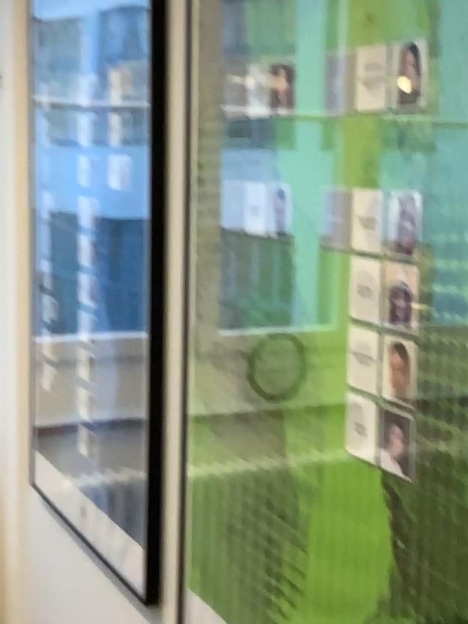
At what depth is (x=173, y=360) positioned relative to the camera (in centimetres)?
198

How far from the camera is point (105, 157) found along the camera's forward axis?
2.40 metres

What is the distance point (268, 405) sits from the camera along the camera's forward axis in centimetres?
171

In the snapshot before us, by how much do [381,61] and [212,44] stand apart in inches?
20.6

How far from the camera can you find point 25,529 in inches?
123

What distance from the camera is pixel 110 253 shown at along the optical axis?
239 centimetres

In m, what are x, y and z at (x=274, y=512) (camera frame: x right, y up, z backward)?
(0.06, -0.28, -1.70)

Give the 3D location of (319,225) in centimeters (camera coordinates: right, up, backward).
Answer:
(11, 11, -154)

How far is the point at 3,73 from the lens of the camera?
9.24 feet

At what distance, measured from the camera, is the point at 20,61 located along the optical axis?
9.22ft

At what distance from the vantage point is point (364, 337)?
142cm

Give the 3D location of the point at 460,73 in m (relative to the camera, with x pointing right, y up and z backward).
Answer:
(0.23, 0.25, -1.22)

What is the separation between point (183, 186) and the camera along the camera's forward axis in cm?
192
